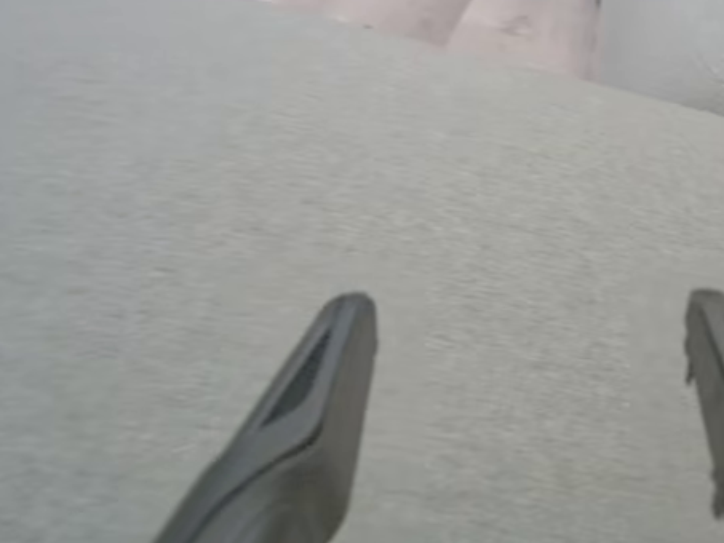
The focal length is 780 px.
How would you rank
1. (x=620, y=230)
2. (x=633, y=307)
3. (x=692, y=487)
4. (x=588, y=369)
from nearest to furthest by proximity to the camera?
(x=692, y=487) → (x=588, y=369) → (x=633, y=307) → (x=620, y=230)

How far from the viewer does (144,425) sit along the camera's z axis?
0.692 ft

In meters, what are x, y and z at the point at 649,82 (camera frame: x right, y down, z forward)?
(0.267, -0.179, 0.691)

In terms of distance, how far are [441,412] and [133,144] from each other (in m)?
0.165

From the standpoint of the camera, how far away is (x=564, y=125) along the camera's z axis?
0.368 m

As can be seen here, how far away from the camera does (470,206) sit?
0.965 feet

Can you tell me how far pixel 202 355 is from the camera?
22.8cm

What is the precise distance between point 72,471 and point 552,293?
148 mm

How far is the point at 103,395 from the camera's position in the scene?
0.217 metres

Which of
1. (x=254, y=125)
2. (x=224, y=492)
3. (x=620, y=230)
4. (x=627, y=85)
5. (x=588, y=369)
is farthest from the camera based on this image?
(x=627, y=85)

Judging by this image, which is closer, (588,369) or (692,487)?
(692,487)

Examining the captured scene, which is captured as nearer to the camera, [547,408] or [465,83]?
[547,408]

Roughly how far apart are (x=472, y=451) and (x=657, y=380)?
0.067m

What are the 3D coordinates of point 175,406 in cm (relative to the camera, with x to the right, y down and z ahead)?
(-4.7, 3.5, 21.6)

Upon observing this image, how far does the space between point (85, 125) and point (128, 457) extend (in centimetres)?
16.0

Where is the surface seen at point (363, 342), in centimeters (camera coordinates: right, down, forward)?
(0.0, 0.9, 10.0)

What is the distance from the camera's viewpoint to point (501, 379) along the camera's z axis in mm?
227

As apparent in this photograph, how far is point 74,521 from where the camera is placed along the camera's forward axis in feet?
0.628

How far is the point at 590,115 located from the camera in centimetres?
38.6

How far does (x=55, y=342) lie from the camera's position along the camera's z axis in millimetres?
230

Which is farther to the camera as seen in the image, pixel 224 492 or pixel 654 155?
pixel 654 155

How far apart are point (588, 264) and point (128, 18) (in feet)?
0.897

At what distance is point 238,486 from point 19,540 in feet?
0.438
